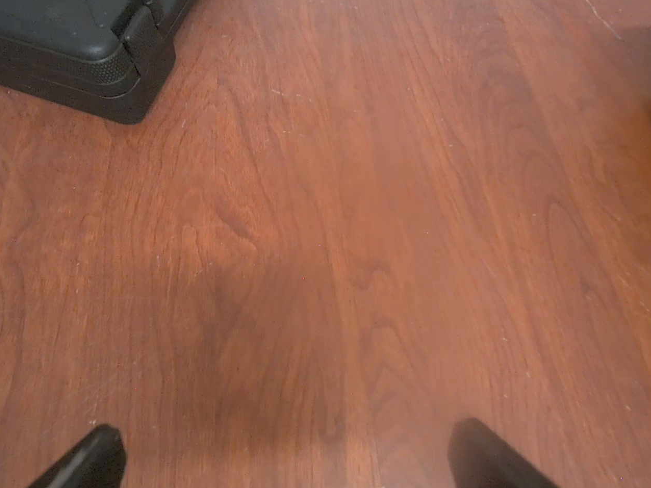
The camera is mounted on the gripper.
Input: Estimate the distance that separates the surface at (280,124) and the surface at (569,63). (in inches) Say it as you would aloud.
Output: Ten inches.
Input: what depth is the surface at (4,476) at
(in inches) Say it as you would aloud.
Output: Seven inches.
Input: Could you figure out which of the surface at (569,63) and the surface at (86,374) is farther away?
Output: The surface at (569,63).
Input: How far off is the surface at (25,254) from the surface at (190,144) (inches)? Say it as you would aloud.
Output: Five inches.
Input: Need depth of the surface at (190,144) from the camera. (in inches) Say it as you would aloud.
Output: Ten inches.
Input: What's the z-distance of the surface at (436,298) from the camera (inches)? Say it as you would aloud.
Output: Nine inches.
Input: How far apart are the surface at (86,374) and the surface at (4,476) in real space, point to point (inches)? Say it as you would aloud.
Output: Two inches.
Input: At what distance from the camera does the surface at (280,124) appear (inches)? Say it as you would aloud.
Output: Ten inches.
